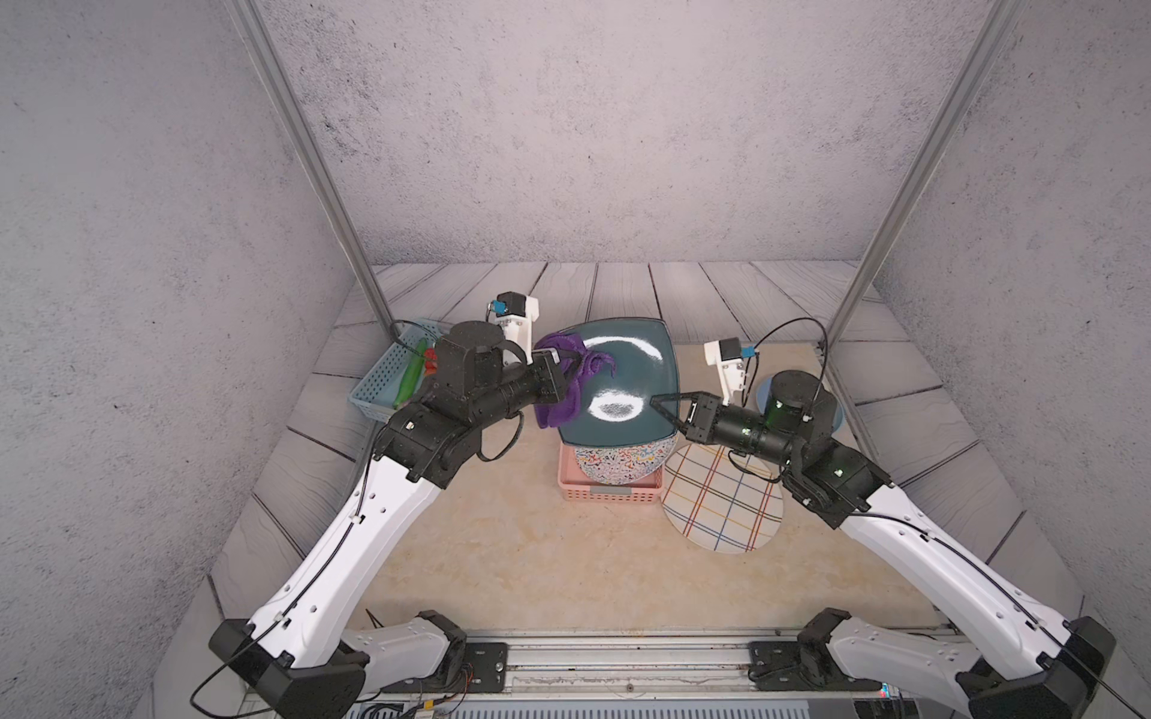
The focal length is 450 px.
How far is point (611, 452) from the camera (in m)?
0.978
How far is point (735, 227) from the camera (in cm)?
101.6
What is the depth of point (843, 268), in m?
1.091
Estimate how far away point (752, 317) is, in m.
1.217
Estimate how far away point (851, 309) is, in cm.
115.1
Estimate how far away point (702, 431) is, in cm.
56.9
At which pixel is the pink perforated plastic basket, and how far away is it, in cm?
(574, 482), 97.0 cm
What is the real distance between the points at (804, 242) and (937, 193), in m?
0.247
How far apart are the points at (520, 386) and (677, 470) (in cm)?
55.5
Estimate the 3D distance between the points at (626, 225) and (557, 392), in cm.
59.1
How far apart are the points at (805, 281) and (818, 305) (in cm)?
9.7
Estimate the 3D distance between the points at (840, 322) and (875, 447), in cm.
33.2
